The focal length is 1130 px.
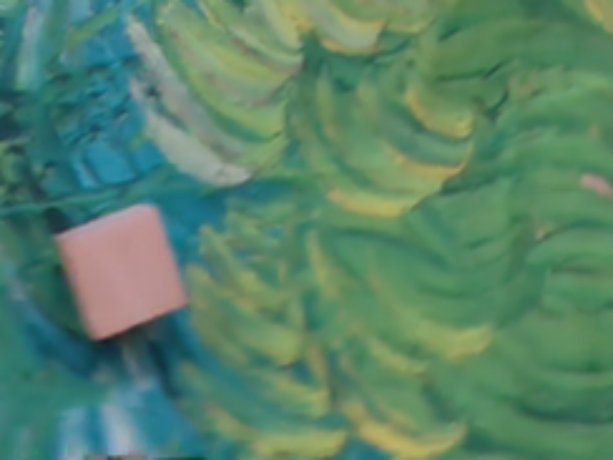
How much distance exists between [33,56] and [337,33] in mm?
97

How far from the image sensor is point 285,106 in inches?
14.25

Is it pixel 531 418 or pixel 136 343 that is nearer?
pixel 136 343

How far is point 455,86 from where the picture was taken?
1.237 feet

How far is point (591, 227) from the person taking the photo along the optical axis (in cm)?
38.9

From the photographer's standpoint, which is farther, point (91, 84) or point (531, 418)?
point (531, 418)

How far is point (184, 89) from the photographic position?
0.353 meters

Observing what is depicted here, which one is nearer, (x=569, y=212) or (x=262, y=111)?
(x=262, y=111)

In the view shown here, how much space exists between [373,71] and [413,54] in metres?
0.015

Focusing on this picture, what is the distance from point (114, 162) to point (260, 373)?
0.082 m

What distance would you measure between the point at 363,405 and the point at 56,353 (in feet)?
0.329

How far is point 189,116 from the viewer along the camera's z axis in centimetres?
35.4

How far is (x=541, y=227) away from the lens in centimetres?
38.6

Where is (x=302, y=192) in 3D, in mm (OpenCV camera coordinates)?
(-1, -12, 365)

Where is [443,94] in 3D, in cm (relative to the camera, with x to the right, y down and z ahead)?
(4.4, -4.4, 37.6)

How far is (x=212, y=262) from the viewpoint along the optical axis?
0.359 metres

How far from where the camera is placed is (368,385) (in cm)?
37.6

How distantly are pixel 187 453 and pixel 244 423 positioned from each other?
0.021 m

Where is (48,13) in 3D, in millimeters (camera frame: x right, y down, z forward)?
(-78, -66, 337)

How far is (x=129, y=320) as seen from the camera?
32.5 centimetres

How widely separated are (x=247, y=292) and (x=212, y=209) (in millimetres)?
29
